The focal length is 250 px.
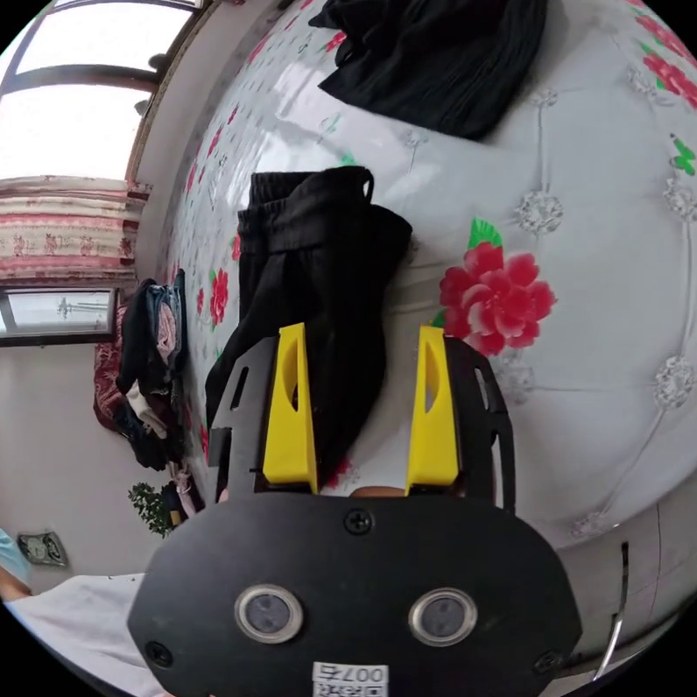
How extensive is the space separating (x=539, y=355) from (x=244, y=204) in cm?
56.9

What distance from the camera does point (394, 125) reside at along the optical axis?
0.193 m

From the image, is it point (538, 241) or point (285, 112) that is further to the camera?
point (285, 112)

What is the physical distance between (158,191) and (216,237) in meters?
1.375

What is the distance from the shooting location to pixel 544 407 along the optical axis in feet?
0.451

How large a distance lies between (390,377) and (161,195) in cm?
200.4

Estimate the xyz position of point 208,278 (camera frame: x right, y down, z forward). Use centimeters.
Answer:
(-40.0, -19.5, 61.9)

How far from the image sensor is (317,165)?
0.281m

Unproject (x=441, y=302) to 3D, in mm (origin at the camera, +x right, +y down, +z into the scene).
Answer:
(75, -36, 187)

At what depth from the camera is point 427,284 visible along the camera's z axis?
195 millimetres

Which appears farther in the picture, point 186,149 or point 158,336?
point 186,149

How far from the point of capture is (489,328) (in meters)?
0.163

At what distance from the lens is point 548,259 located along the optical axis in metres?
0.127

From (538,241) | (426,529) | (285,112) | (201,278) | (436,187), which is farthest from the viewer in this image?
(201,278)

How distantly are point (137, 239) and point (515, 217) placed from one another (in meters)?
2.219

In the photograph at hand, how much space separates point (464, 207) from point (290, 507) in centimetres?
21.5

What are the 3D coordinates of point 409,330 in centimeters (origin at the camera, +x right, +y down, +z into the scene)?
(5.3, -1.5, 21.0)

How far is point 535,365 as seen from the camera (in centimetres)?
14.1

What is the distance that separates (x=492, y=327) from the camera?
0.161 metres

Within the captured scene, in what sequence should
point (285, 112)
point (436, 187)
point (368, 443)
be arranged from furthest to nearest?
point (285, 112), point (368, 443), point (436, 187)

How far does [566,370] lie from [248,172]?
64.5 centimetres

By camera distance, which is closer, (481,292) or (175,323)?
(481,292)

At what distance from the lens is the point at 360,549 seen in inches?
1.66
